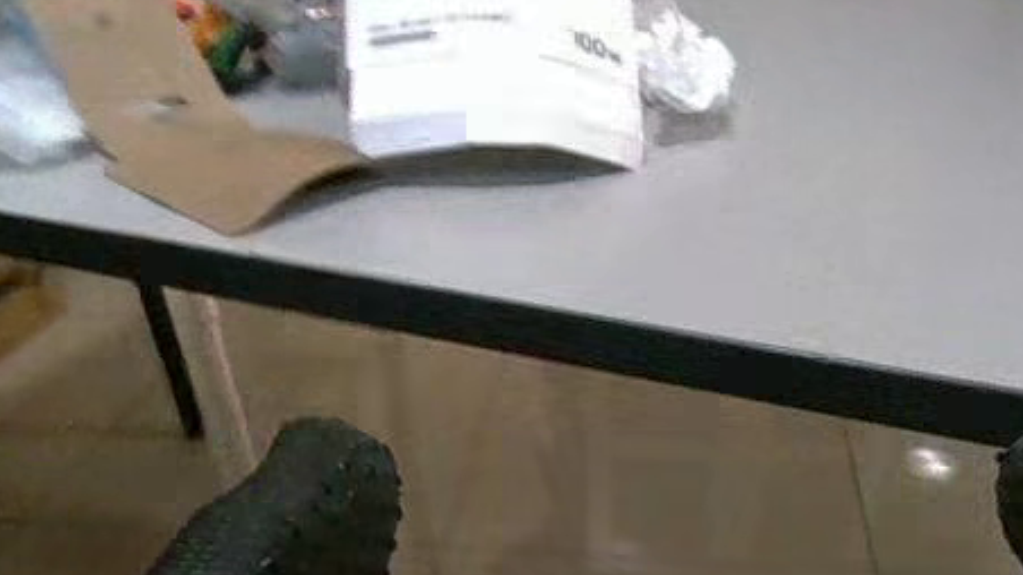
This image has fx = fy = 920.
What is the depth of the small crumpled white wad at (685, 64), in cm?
33.4
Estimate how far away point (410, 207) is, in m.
0.281
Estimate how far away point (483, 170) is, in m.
0.304
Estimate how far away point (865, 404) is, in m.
0.229
